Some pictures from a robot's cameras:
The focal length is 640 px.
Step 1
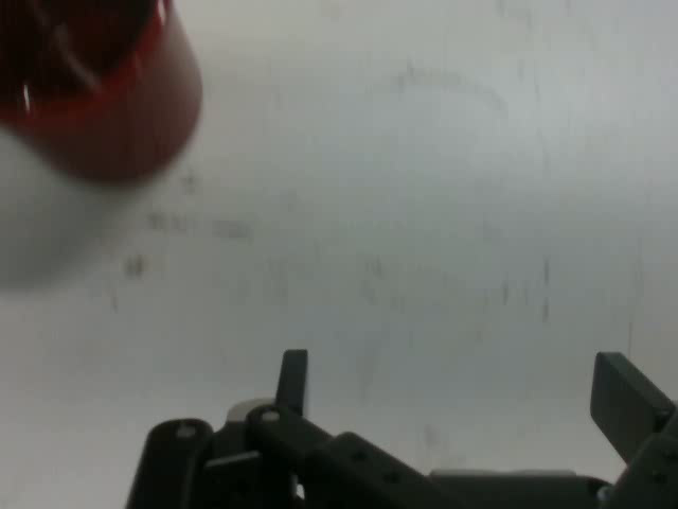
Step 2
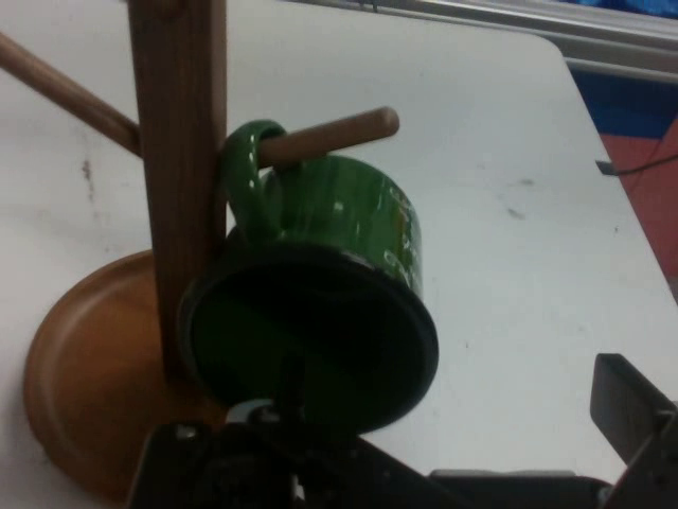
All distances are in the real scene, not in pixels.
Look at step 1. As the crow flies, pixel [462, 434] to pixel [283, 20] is 8.7 in.
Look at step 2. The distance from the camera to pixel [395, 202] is 9.9 in.
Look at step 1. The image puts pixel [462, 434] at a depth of 11.5 in.
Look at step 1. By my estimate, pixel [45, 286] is 11.9 in from the camera.
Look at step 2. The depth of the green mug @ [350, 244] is 8.3 in.
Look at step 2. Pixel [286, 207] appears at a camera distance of 8.8 in.
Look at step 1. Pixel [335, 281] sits 12.0 in from the camera.
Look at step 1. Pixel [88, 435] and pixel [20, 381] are 1.6 in apart.
